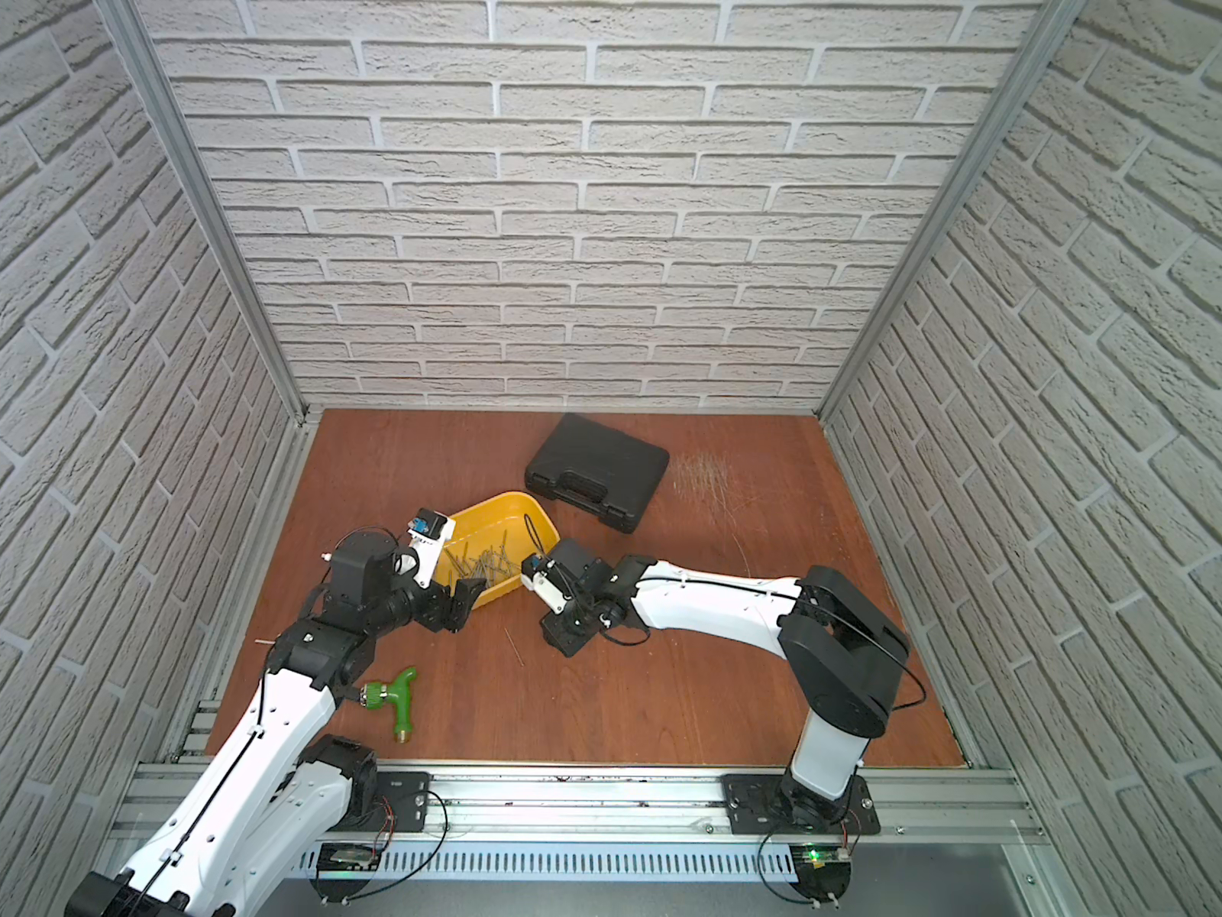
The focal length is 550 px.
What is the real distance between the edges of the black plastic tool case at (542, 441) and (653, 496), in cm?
24.1
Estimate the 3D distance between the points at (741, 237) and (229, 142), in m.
0.838
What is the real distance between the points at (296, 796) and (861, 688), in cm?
56.9
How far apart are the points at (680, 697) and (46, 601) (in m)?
0.834
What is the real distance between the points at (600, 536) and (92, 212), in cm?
87.0
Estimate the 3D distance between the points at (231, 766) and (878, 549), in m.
1.112
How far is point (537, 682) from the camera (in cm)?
86.7
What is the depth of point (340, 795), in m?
0.623
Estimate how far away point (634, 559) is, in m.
0.673
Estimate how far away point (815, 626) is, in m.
0.477
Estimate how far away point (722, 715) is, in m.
0.834
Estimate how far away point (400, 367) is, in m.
1.180
